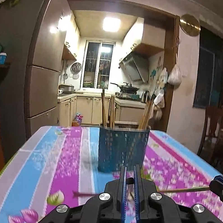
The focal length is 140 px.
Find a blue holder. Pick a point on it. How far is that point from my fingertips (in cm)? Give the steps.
Where the fingertips would meet: pixel (128, 168), depth ≈ 13.1 cm
Blue holder: pixel (123, 150), depth ≈ 39.5 cm
Forward = object depth − fingertip depth = 39.5 − 13.1 = 26.4 cm
Right of the fingertips ≈ -1.6 cm
Down from the fingertips ≈ 1.7 cm
Total distance = √(forward² + right² + down²) = √(26.4² + (-1.6)² + 1.7²) = 26.5 cm
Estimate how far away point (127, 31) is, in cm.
252.5
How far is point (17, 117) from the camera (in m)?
0.73
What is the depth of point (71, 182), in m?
0.34
